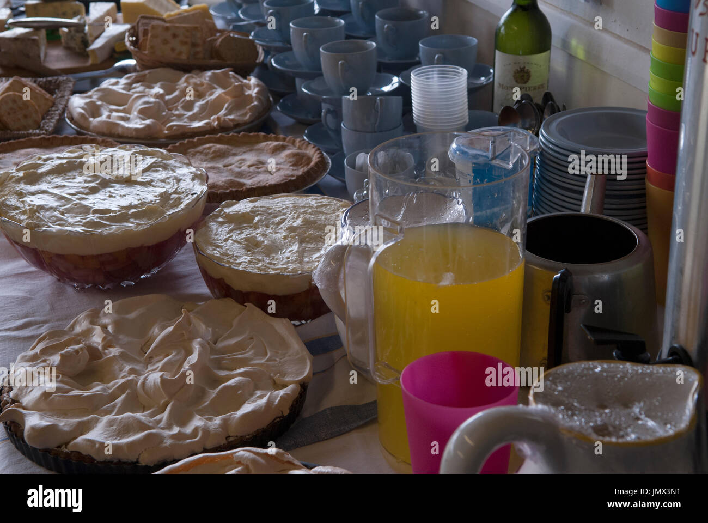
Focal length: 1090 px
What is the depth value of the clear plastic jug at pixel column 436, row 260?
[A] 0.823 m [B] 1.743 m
A
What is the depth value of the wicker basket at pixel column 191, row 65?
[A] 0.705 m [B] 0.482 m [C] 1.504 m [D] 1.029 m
C
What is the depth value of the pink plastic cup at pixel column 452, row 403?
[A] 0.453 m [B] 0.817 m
B
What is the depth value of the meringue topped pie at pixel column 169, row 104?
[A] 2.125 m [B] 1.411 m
B
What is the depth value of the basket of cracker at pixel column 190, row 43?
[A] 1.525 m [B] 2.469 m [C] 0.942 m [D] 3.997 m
A
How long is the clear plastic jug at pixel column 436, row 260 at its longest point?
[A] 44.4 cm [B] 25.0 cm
B
